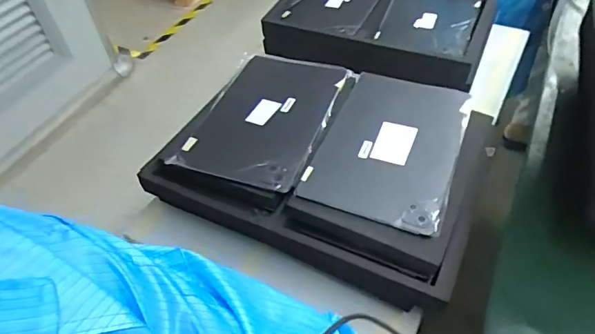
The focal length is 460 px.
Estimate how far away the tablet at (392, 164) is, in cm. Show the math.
Edges: (408, 81), (365, 218)
Real size ≈ 19.0 cm
Size in pixels = √((408 − 365)² + (218 − 81)²) = 144 px
Distance from the camera = focal length × real size ÷ size in pixels = 460 × 19.0 ÷ 144 = 60.7 cm
